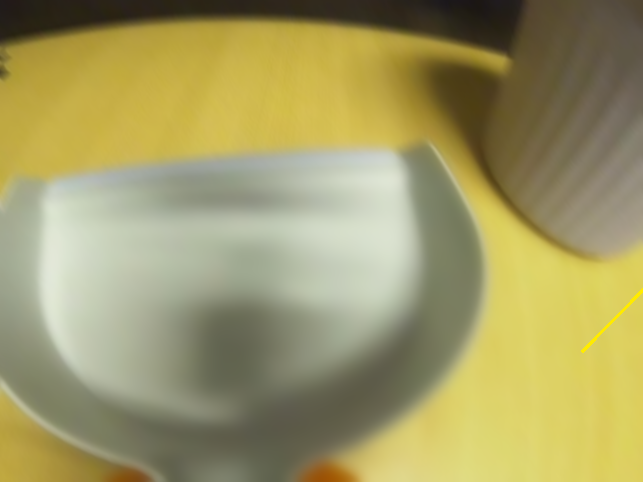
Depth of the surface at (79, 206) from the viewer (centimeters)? around 17.7 cm
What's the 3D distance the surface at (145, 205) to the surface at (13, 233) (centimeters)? around 6.7 cm
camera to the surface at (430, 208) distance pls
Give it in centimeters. around 18.4 cm
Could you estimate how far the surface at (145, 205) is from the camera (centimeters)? around 18.4 cm
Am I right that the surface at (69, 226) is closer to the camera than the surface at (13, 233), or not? no
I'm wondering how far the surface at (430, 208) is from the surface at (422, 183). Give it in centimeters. around 1.6 cm
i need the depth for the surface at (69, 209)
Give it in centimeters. around 17.6 cm
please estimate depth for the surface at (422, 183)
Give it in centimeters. around 19.3 cm
